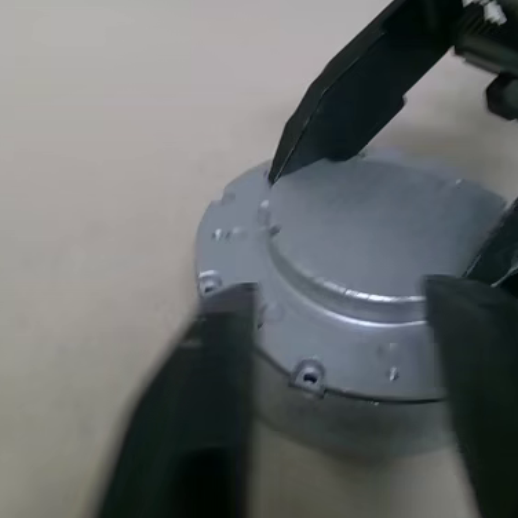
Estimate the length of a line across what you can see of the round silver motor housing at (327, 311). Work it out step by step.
Actual span ~ 8.5 cm
Edges: (297, 438), (366, 155)
Span in the image = sqrt((366 - 297)**2 + (438 - 155)**2) = 291 px
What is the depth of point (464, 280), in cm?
11.2
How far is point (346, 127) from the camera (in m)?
0.165
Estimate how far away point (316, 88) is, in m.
0.158
